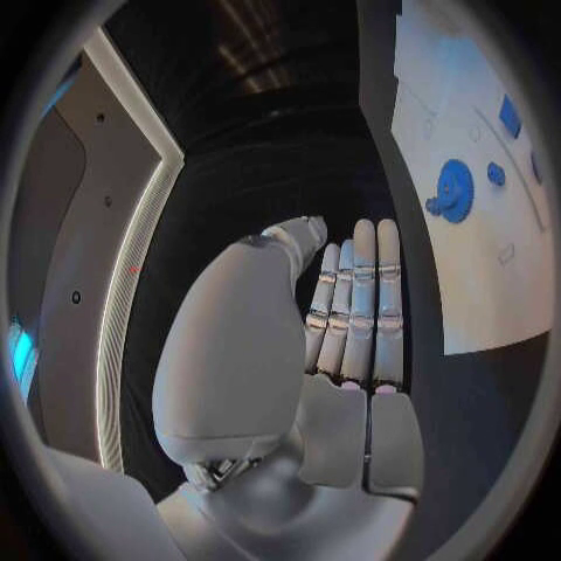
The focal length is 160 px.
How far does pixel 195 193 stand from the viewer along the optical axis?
1100mm

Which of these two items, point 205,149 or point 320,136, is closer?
point 320,136

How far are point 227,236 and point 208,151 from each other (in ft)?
3.22

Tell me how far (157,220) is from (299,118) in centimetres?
145.2

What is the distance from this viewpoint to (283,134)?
0.95 meters

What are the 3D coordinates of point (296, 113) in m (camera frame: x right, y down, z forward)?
(0.102, -1.009, 0.932)

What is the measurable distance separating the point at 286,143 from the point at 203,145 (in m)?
0.95

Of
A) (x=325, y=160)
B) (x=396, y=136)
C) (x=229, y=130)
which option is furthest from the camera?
(x=229, y=130)

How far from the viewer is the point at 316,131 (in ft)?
2.84

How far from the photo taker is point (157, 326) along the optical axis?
2.853 feet

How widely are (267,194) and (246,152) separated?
0.46 meters

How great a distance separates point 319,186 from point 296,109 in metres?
0.65

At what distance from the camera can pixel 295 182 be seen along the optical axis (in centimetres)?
80.6

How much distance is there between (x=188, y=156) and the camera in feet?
4.45

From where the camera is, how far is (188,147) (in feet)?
4.22

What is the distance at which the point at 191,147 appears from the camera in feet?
4.20

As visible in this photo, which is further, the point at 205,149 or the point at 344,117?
the point at 205,149

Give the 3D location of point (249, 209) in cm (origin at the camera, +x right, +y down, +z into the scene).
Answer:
(-18.9, -32.7, 85.3)

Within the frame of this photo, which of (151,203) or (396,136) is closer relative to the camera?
(396,136)

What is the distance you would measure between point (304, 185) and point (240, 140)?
2.543 ft

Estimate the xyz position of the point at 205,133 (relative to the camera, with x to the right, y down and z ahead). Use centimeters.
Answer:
(-74.6, -113.8, 116.0)

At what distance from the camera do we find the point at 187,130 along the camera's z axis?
1.14m

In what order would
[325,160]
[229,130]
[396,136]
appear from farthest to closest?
[229,130] → [325,160] → [396,136]
